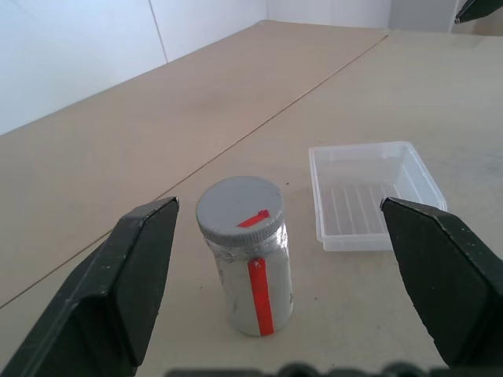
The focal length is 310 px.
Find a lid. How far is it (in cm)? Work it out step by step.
Pixel: (240, 207)
Edges: (197, 211), (283, 211)
Apparent size = 283 - 197 = 86 px
Real size: about 4.6 cm
Depth = focal length * real size / apparent size = 310 * 4.6 / 86 = 16.6 cm
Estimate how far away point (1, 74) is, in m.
0.51
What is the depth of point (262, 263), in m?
0.17
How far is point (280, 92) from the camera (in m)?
0.52
